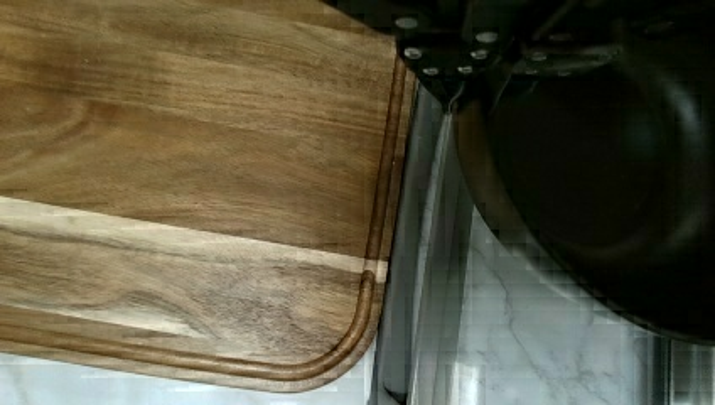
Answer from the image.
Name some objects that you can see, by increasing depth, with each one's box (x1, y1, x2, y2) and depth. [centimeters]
- gray metal strip: [369, 88, 442, 405]; 32.1 cm
- wooden cutting board: [0, 0, 413, 392]; 33.9 cm

